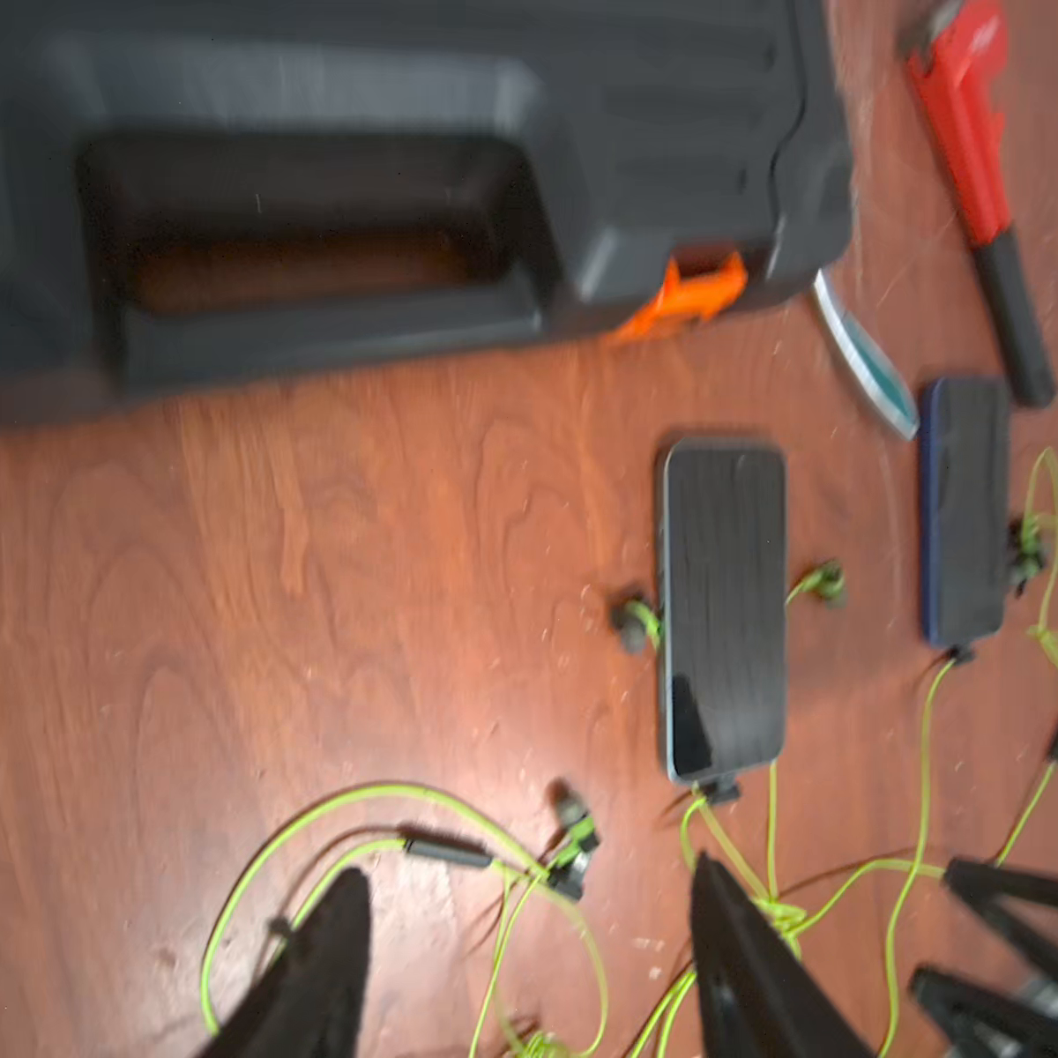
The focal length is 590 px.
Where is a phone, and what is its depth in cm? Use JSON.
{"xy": [723, 475], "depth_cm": 27.5}
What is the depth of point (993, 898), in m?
0.207
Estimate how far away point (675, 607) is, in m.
0.266
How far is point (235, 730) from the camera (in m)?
0.203
